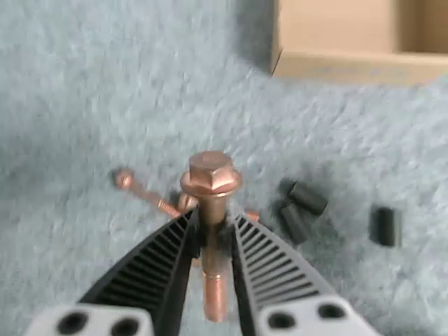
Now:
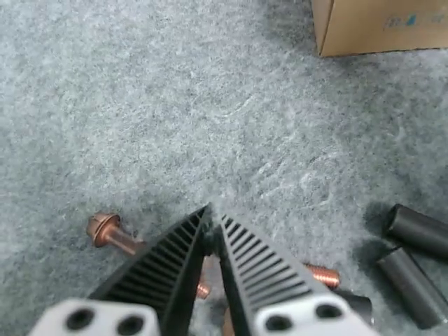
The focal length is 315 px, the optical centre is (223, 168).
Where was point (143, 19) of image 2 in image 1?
[150, 21]
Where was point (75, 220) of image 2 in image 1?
[103, 171]
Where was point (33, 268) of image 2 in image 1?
[75, 200]
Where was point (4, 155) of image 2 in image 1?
[46, 119]
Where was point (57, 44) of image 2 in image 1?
[79, 31]
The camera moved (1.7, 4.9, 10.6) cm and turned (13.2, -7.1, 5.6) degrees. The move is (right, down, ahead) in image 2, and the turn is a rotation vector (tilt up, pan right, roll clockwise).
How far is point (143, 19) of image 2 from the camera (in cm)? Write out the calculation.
Same point in image 1: (150, 21)
Lens distortion: small
Corrected for the turn = (150, 21) rotated by (-13.2, 7.1, -5.6) degrees = (185, 109)
Parallax in y = 109 - 19 = 90 px
Pixels from centre = 109 - 168 = -59 px
Depth = (focal length * move down - pixels from centre * move ahead) / parallax = (315 * 4.9 - (-59) * 10.6) / 90 = (1543.5 - (-625.4)) / 90 = 2168.9 / 90 = 24.1 cm
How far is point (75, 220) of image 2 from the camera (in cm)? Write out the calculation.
Same point in image 1: (103, 171)
Lens distortion: small
Corrected for the turn = (103, 171) rotated by (-13.2, 7.1, -5.6) degrees = (147, 253)
Parallax in x = 147 - 75 = 72 px
Pixels from centre = 147 - 223 = -76 px
Depth = (focal length * move right - pixels from centre * move ahead) / parallax = (315 * 1.7 - (-76) * 10.6) / 72 = (535.5 - (-805.6)) / 72 = 1341.1 / 72 = 18.6 cm
